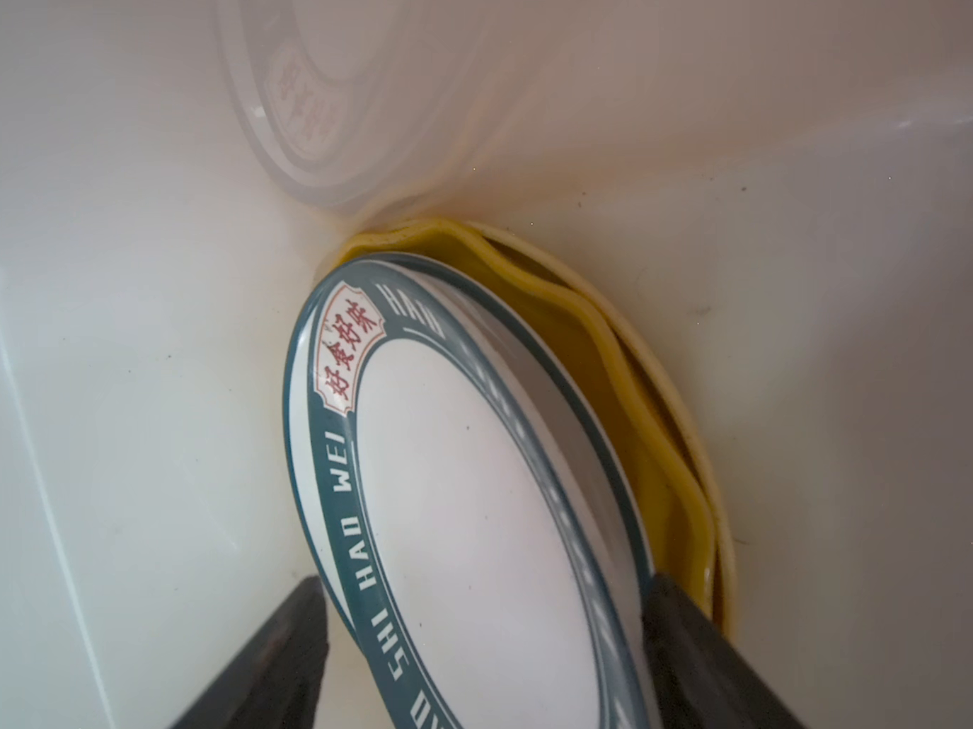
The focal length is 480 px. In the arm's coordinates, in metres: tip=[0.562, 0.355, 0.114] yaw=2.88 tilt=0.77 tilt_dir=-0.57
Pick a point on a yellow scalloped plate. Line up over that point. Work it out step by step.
Yellow scalloped plate: pixel (616, 372)
Going straight down, the gripper lands at: (551, 536)
Error right in the picture: about 0.004 m
Error up in the picture: about 0.035 m
Picture right, in the arm's axes = (cos(yaw), sin(yaw)) = (cos(2.88), sin(2.88)) = (-0.966, 0.259)
Picture up, in the arm's axes = (-sin(yaw), cos(yaw)) = (-0.259, -0.966)
Move = error right * picture right + error up * picture up = 0.004 * (-0.966, 0.259) + 0.035 * (-0.259, -0.966) = (-0.013, -0.033) m
Goal = tip + move = (0.562, 0.355) + (-0.013, -0.033) = (0.549, 0.322) m
Distance to move = sqrt((-0.013)^2 + (-0.033)^2) = 0.035 m
Lined up before the move (within 0.02 m)? 0.035 >= 0.02, so no
